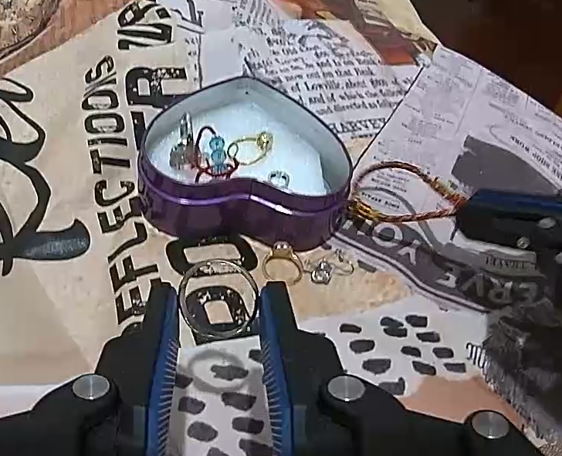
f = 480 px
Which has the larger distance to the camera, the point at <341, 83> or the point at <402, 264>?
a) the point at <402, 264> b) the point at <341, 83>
b) the point at <341, 83>
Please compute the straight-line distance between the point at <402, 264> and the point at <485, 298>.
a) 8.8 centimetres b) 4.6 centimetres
b) 4.6 centimetres
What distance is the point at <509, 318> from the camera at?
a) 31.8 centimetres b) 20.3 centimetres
b) 20.3 centimetres
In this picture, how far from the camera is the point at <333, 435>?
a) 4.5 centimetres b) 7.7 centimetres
b) 7.7 centimetres
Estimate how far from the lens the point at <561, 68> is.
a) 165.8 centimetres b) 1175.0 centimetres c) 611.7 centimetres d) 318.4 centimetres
a) 165.8 centimetres
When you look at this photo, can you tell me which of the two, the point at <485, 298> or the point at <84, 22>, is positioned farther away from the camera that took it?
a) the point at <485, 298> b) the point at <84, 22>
b) the point at <84, 22>
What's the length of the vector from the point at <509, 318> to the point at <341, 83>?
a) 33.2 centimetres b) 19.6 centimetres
b) 19.6 centimetres
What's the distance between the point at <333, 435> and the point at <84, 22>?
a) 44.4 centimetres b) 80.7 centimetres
a) 44.4 centimetres
